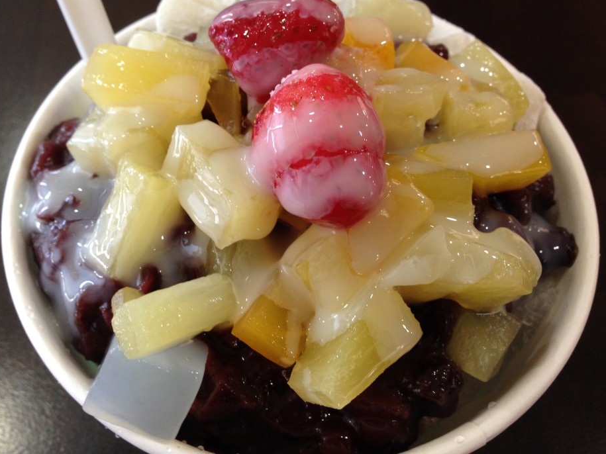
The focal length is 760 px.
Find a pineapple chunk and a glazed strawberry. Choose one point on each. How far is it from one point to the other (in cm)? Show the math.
Pineapple chunk: at (483, 272), depth ≈ 15.4 cm
Glazed strawberry: at (320, 147), depth ≈ 14.1 cm
Offset across the image ≈ 4.2 cm
Depth offset = 15.4 - 14.1 = 1.3 cm
Straight-line distance = sqrt(offset across the image^2 + depth offset^2) = sqrt(4.2^2 + 1.3^2) = 4.4 cm
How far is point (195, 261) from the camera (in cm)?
16.6
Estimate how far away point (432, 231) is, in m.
0.151
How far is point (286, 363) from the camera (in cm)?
15.5
